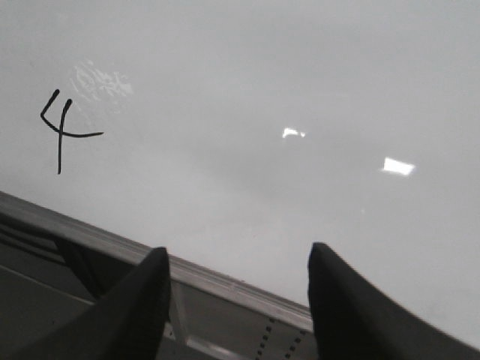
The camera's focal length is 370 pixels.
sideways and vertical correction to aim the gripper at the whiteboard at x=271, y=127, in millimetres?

23 mm to the right / 6 mm up

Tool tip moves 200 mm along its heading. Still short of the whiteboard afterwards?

no

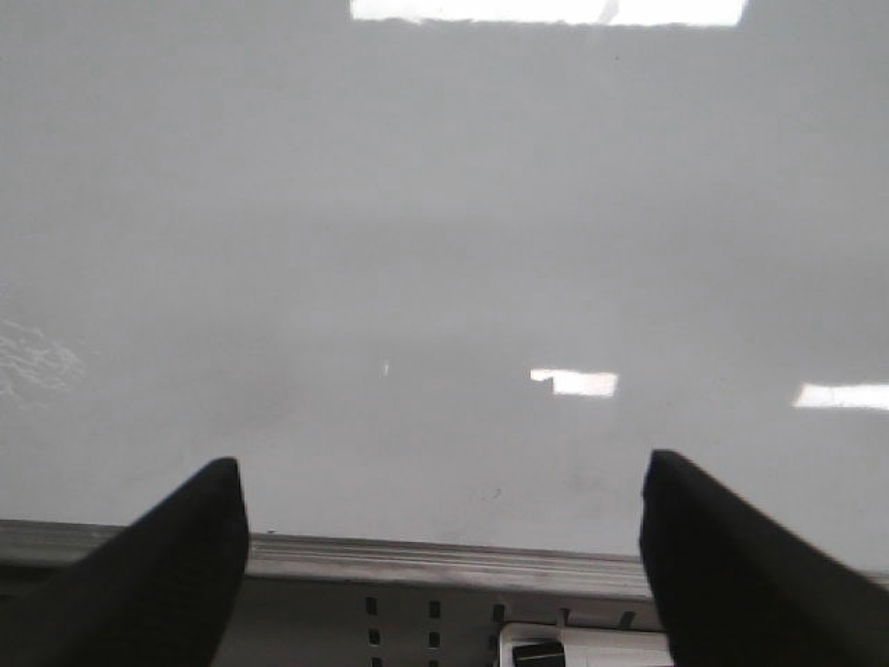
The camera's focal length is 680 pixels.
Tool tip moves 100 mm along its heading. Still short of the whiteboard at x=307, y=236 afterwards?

yes

